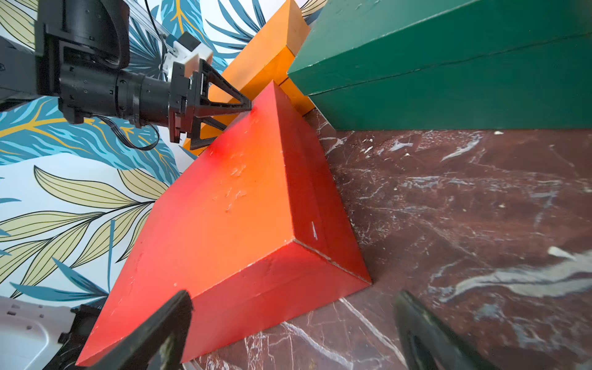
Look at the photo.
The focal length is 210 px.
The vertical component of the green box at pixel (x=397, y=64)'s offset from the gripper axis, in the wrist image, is 9 cm up.
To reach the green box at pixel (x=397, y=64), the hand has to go right.
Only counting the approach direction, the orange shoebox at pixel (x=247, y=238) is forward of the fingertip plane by 6 cm.
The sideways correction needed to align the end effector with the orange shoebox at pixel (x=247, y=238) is 3 cm to the left.
